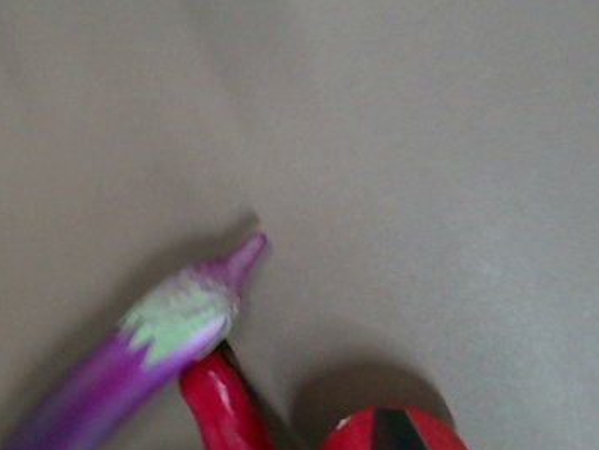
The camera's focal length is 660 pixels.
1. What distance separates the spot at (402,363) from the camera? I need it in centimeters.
32.7 centimeters
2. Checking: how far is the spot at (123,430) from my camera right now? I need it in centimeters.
34.5 centimeters
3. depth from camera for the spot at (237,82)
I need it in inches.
11.5 inches
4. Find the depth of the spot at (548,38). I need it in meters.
0.283 meters
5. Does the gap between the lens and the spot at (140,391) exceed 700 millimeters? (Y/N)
N
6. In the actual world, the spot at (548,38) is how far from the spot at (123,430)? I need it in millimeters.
277 millimeters
